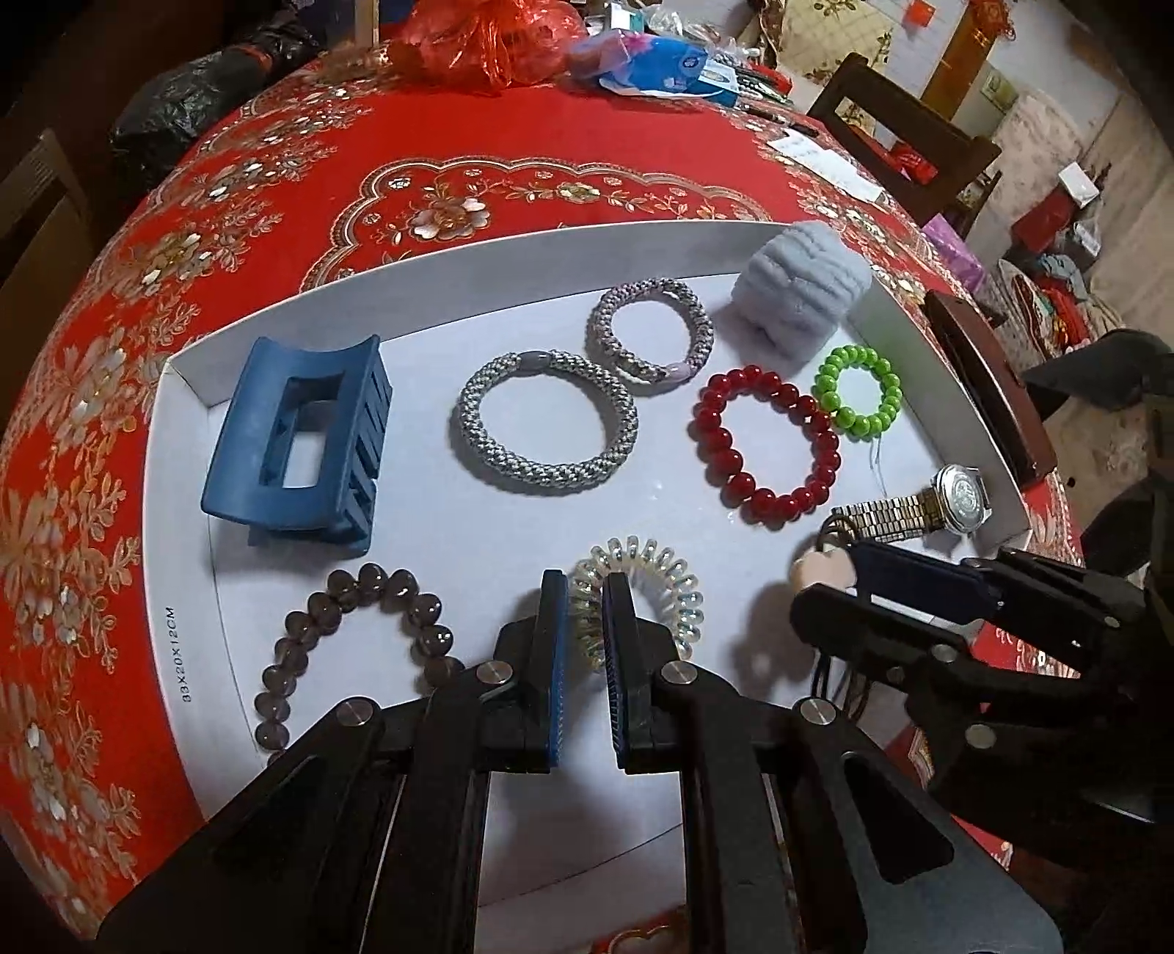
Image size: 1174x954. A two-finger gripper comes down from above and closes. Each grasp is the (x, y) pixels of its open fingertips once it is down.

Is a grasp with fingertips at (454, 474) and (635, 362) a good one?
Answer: No

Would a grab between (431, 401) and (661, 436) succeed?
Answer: Yes

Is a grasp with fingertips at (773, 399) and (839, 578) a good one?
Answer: No

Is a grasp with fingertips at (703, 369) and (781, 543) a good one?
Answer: No

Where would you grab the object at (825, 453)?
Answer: [[733, 363], [807, 534]]

